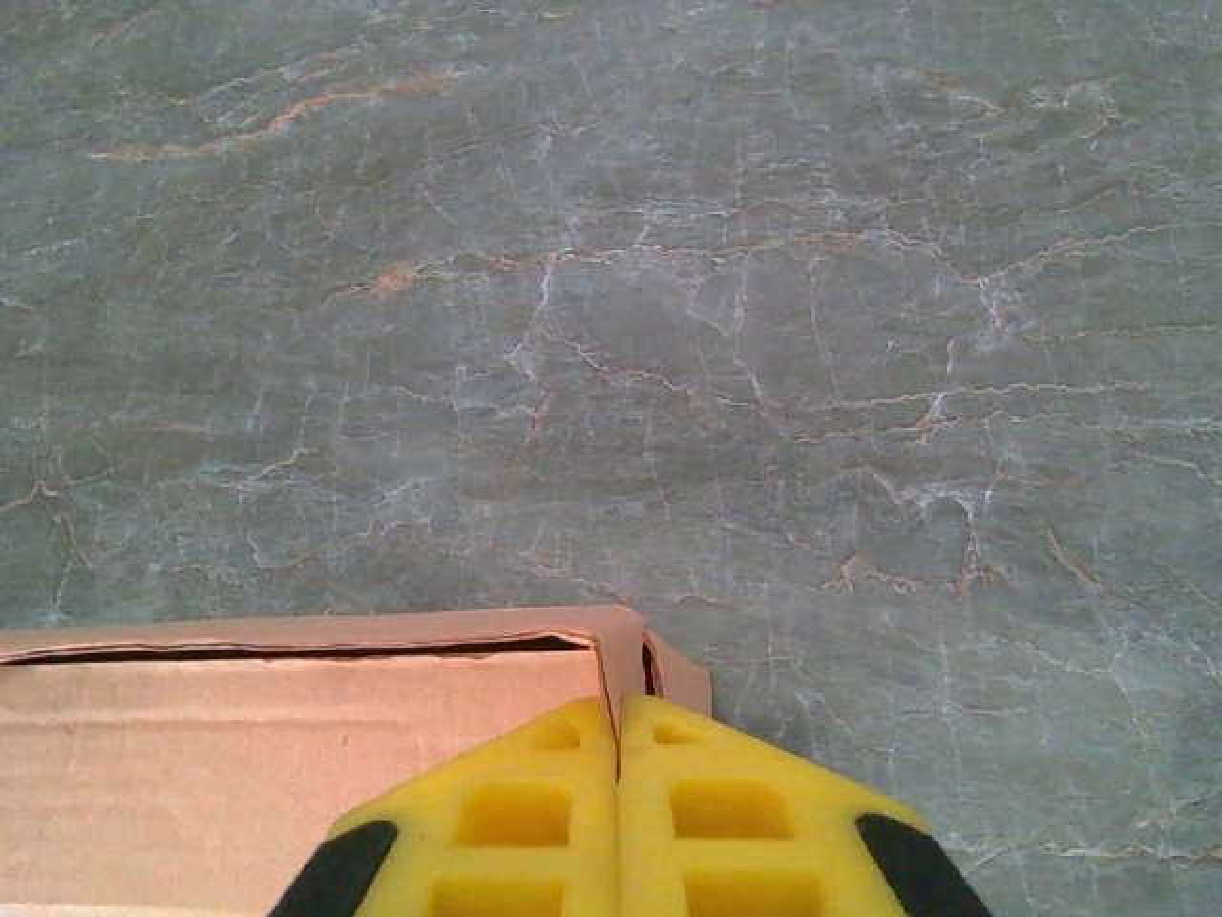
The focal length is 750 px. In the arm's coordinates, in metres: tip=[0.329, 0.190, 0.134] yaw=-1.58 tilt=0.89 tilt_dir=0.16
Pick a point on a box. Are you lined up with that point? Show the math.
Box: at (180, 759)
Where the gripper would land if lowered straight down: (709, 759)
Gap right in the picture ≈ -0.072 m
Gap up in the picture ≈ -0.003 m
Picture right, in the arm's axes = (cos(yaw), sin(yaw)) = (cos(-1.58), sin(-1.58)) = (-0.009, -1.000)
Picture up, in the arm's axes = (-sin(yaw), cos(yaw)) = (1.000, -0.009)
Move = gap right × picture right + gap up × picture up = -0.072 × (-0.009, -1.000) + (-0.003) × (1.000, -0.009) = (-0.002, 0.072) m
New position = tip + move = (0.329, 0.190) + (-0.002, 0.072) = (0.327, 0.262) m
Distance to move = √((-0.002)² + 0.072²) = 0.072 m
Lined up (within 0.02 m)? 0.072 ≥ 0.02, so no
